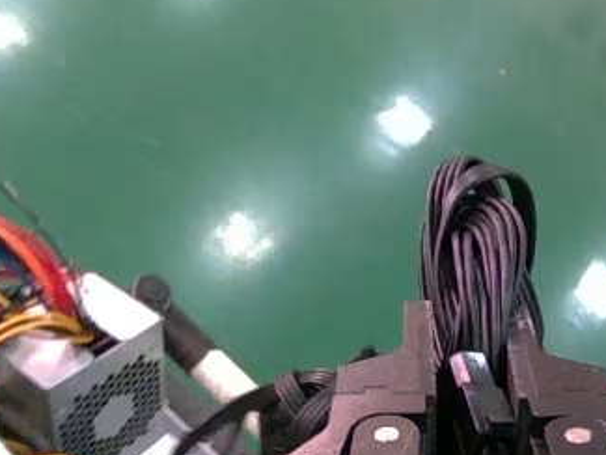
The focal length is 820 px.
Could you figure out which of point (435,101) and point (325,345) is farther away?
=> point (435,101)
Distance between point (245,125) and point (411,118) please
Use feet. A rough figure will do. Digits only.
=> 2
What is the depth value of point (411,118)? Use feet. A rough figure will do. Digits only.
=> 8
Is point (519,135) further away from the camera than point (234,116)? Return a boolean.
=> True
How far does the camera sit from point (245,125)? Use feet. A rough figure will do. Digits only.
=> 7
